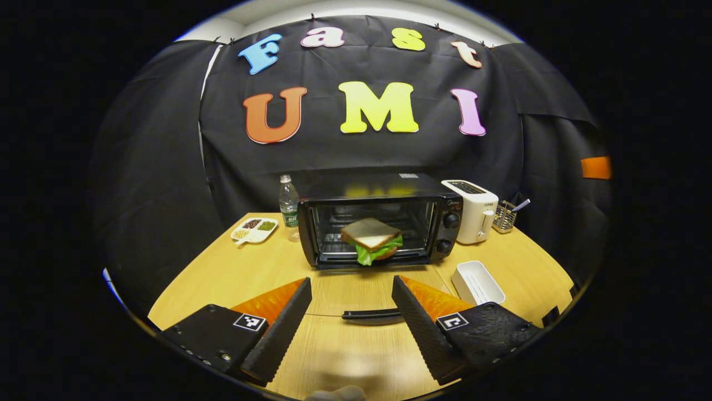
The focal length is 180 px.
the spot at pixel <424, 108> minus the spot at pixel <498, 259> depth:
304 mm
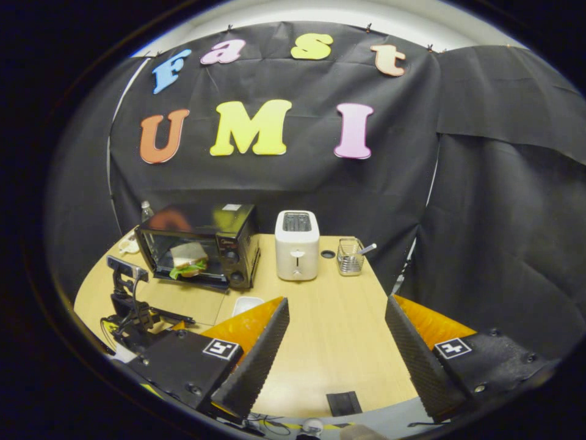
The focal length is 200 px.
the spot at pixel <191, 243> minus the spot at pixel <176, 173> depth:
-211 mm
